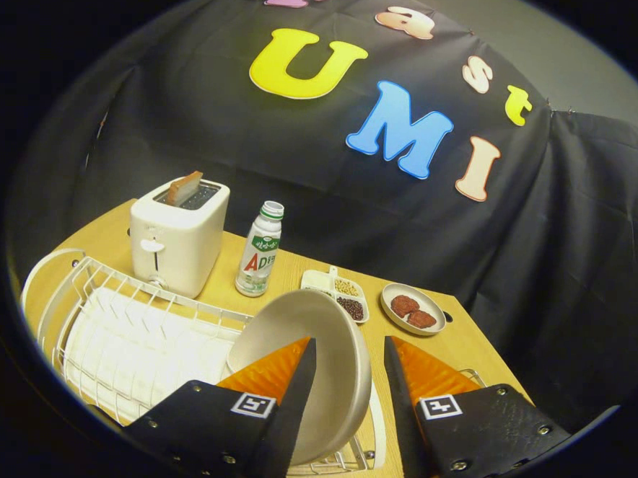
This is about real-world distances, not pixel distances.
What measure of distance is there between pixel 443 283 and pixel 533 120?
1085mm

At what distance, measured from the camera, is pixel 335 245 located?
79.0cm

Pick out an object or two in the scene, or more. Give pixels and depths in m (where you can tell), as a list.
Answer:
- toaster [179,235]: 0.263 m
- bottle [260,249]: 0.353 m
- small dish [412,308]: 0.535 m
- white dish rack [105,339]
- plate [322,361]

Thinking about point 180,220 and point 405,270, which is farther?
point 405,270

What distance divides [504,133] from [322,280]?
1.005 metres

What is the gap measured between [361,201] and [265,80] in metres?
0.551

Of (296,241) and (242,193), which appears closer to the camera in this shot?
(242,193)

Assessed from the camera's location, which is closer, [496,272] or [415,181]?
[415,181]

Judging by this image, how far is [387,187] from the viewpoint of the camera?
735mm

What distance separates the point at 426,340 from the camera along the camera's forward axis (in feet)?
1.488

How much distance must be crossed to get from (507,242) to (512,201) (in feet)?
0.736

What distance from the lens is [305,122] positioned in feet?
2.030

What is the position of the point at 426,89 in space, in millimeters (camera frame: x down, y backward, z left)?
(-612, -601, -339)

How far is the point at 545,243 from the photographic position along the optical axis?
669mm

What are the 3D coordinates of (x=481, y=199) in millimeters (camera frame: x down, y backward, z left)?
(-197, -786, -651)

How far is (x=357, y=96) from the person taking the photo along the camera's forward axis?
0.601 m

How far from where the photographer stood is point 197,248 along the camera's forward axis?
0.966 feet

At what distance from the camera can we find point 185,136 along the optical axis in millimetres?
562
